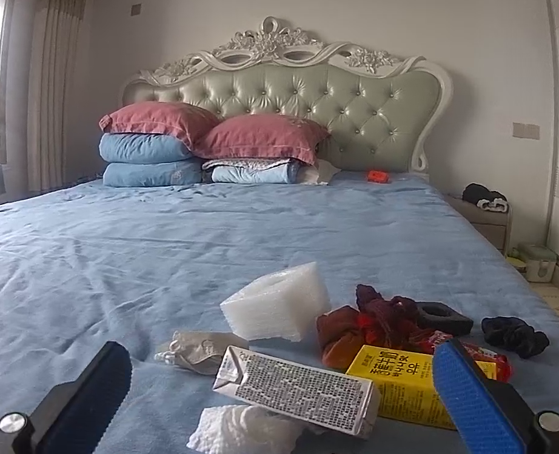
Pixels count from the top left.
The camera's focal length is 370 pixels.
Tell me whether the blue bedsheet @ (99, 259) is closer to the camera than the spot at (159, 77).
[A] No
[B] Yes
B
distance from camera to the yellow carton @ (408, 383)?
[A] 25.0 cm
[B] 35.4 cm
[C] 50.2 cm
A
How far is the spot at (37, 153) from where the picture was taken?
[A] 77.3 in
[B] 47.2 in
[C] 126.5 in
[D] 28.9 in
A
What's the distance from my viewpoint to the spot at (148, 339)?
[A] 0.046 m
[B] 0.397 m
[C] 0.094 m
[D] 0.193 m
B
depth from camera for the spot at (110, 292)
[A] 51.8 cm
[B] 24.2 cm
A
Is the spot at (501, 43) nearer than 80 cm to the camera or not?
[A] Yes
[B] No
B
